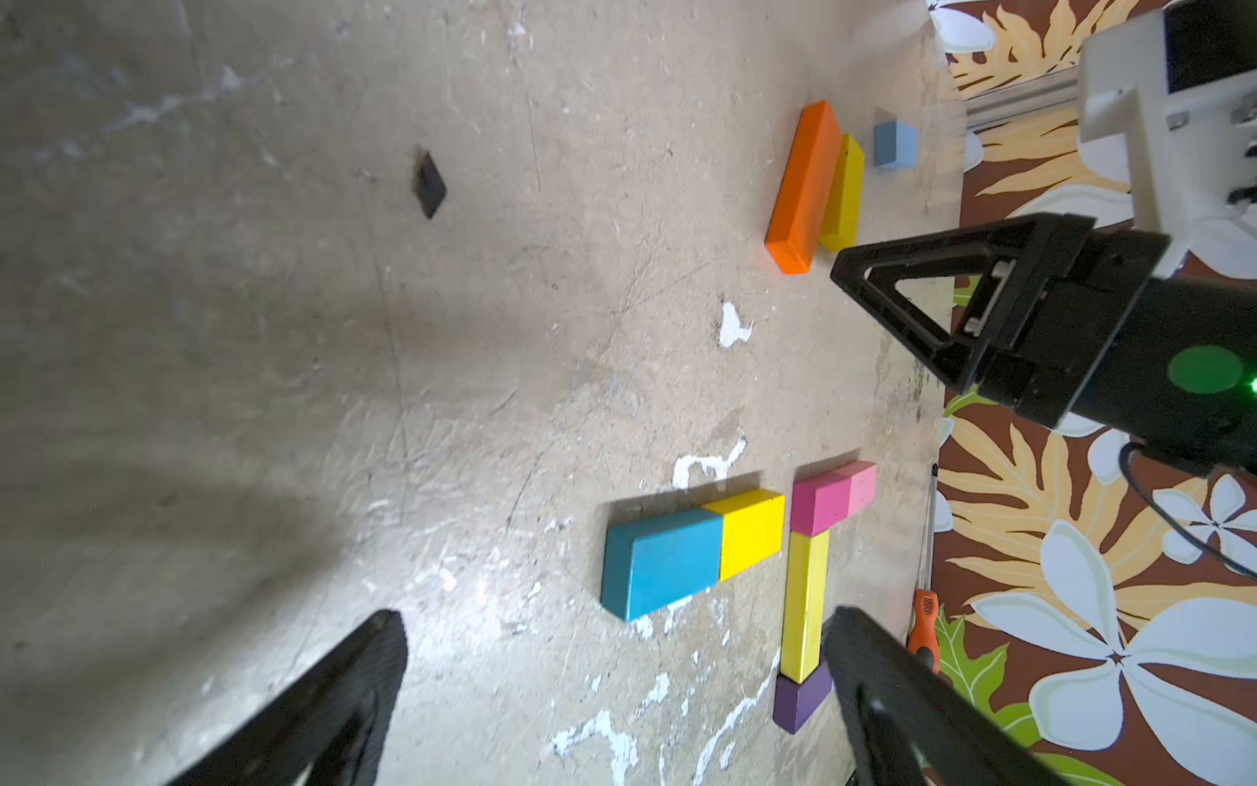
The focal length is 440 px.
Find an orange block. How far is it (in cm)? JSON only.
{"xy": [818, 137], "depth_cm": 24.4}
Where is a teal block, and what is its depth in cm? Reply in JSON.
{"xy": [660, 566], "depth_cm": 17.1}
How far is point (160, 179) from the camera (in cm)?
8.2
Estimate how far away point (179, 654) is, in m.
0.089
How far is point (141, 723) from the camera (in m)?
0.086
